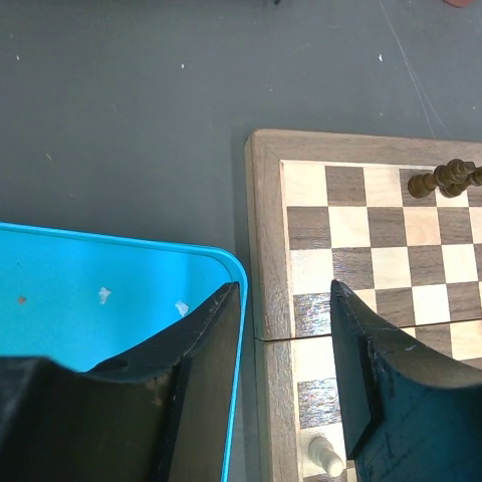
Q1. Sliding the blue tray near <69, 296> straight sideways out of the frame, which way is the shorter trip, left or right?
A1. left

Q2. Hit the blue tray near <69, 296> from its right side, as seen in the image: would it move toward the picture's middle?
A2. no

